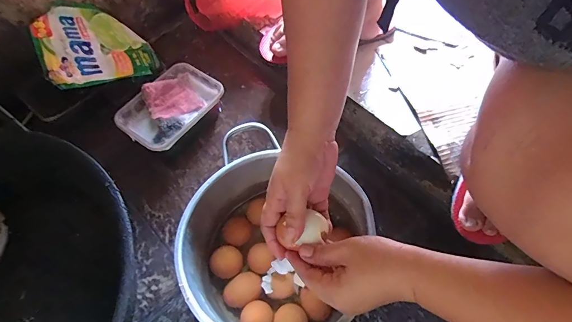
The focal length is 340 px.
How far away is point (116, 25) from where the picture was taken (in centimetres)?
66.9

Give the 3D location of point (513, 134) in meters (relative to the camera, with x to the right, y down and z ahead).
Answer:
(0.133, -0.016, 0.192)

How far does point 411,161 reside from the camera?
0.537m

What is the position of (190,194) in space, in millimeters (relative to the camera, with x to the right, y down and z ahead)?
(-162, 57, 579)

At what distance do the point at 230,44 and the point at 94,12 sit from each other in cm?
25.3

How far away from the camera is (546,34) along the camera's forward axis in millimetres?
160

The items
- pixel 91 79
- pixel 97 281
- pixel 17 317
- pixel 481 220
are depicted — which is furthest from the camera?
pixel 91 79

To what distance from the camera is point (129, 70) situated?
653 millimetres

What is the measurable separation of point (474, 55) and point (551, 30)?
1.692ft

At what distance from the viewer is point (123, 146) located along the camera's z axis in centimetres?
64.9

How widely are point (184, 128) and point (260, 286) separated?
29.9 centimetres

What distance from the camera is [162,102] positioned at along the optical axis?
2.042ft

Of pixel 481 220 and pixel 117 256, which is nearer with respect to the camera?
pixel 481 220

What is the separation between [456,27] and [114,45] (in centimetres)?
65.6

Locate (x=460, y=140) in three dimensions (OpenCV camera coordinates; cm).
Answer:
(26.9, -3.1, 51.0)

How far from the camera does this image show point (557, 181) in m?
0.165

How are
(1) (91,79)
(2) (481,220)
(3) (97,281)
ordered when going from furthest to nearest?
(1) (91,79), (3) (97,281), (2) (481,220)

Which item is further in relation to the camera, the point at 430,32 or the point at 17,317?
the point at 430,32

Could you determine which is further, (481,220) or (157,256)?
(157,256)

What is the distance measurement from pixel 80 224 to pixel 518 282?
597mm

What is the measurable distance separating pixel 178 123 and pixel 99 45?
0.727ft

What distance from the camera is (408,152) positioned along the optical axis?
0.535 metres

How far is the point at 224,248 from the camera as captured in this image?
471 millimetres
